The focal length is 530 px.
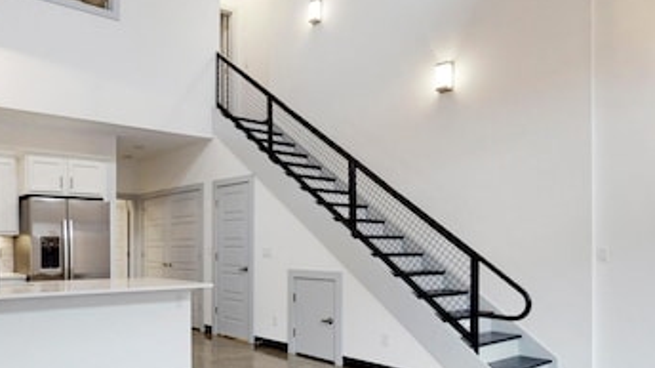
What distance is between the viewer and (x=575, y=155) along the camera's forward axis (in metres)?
5.31

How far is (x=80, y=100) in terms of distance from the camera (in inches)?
226

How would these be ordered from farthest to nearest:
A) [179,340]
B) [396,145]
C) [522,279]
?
[396,145] → [522,279] → [179,340]

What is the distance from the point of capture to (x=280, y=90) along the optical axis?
7.97m

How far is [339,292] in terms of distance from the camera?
562 centimetres

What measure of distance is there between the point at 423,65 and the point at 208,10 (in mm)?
2954

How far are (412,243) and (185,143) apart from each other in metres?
3.37

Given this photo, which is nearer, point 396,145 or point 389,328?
point 389,328

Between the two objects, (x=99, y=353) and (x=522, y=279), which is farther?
(x=522, y=279)

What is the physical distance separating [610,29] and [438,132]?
1650mm

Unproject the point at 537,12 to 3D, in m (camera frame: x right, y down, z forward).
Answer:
(1.85, -1.55, 5.65)

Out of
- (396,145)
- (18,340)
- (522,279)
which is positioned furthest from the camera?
(396,145)

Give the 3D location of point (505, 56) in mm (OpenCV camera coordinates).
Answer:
(1635, -1196, 5796)

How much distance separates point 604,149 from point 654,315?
1.43 metres

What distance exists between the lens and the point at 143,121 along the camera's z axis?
6342 mm

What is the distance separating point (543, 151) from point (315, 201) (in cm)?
217

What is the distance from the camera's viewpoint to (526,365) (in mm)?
5054

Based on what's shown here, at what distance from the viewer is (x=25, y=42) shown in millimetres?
5356

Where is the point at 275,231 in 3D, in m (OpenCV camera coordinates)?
(-0.64, 0.57, 6.29)

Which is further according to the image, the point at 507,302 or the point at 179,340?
the point at 507,302

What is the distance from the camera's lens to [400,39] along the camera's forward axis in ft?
21.7

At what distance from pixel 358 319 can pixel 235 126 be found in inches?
116

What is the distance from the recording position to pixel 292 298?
606 cm
